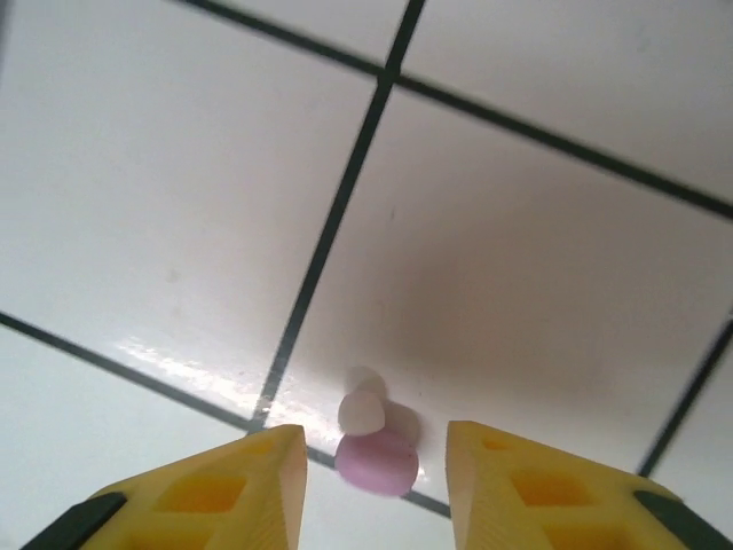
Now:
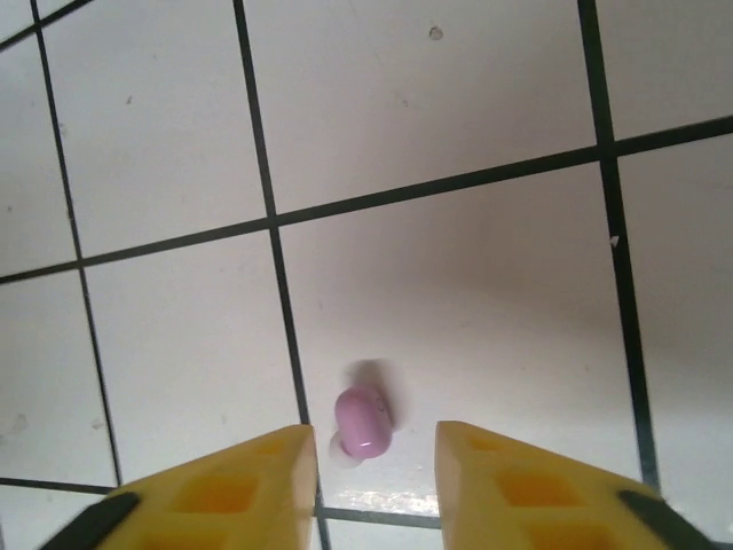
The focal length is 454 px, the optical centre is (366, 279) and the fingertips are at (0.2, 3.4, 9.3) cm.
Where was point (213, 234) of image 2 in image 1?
[297, 41]
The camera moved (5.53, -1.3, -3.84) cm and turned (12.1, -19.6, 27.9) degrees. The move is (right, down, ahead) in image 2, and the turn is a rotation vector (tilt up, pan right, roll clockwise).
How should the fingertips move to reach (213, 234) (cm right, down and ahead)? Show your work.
In image 1: (297, 41)
Lens distortion: small
Corrected for the turn = (297, 41) rotated by (-12.1, 19.6, -27.9) degrees = (376, 172)
Parallax in x = 376 - 213 = 163 px
Pixels from centre = 376 - 366 = 10 px
Depth = (focal length * move right - pixels from centre * move ahead) / parallax = (454 * 5.53 - 10 * (-3.84)) / 163 = (2510.62 - (-38.4)) / 163 = 2549.02 / 163 = 15.6 cm
Right of the camera = (x - centre x) * depth / focal length = (213 - 366) * 15.6 / 454 = -5.3 cm
Down from the camera = (y - centre y) * depth / focal length = (234 - 279) * 15.6 / 454 = -1.5 cm
From the fingertips = (right, down, depth) - fingertips = (-5.3, -1.5, 15.6) - (0.2, 3.4, 9.3) = (-5.5, -4.9, 6.3) cm
If I closed now, would that point be between the fingertips? no
